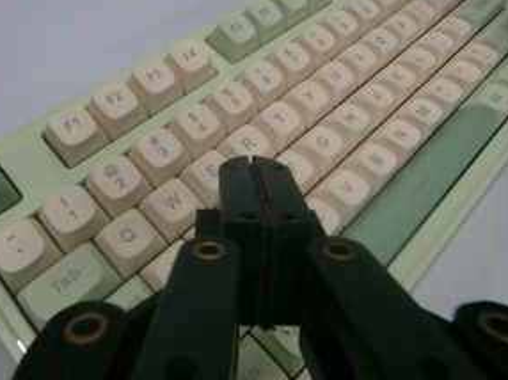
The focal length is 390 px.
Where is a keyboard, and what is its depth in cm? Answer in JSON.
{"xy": [381, 75], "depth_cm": 17.8}
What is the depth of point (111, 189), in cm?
13.2
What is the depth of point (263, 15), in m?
0.182
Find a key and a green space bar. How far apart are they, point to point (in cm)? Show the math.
Key: pixel (130, 240), depth ≈ 12.6 cm
Green space bar: pixel (386, 224), depth ≈ 13.8 cm
Difference in the image plane ≈ 8.9 cm
Depth difference = 13.8 − 12.6 = 1.2 cm
Total distance = √(difference in the image plane² + depth difference²) = √(8.9² + 1.2²) = 9.0 cm
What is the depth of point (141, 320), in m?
0.064
